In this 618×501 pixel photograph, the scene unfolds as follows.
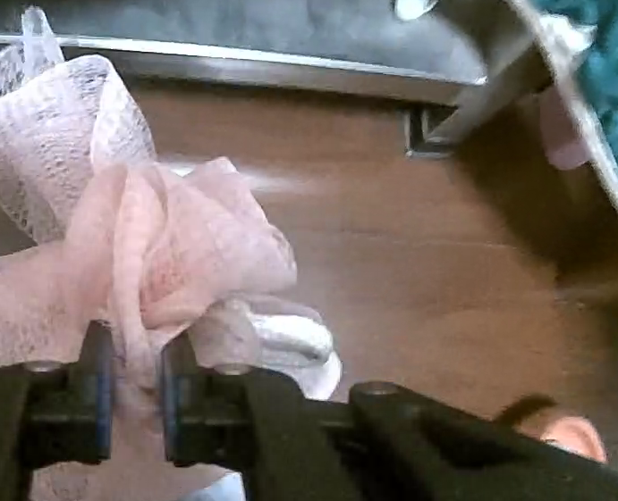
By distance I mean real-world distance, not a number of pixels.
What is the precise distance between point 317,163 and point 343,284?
76mm

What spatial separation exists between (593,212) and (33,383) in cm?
43.9

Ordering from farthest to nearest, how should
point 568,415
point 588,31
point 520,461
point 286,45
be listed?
point 568,415
point 286,45
point 588,31
point 520,461

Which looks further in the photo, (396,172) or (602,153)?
(396,172)

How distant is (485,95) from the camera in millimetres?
346

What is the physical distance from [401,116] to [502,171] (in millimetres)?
82

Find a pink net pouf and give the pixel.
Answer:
(119, 219)

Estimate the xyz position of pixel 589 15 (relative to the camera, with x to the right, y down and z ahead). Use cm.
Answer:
(11.9, -8.9, 24.2)

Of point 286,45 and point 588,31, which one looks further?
point 286,45

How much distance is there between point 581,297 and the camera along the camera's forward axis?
0.43 meters

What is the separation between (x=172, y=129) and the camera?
393 mm

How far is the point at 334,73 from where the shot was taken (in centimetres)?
32.0

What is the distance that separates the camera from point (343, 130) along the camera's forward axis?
42.2cm

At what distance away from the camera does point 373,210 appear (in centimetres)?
41.8

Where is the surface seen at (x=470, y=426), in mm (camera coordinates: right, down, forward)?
(23, 24, 86)

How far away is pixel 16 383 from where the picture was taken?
0.09 meters

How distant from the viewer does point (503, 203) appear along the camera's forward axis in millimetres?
443

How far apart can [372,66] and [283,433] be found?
265 mm
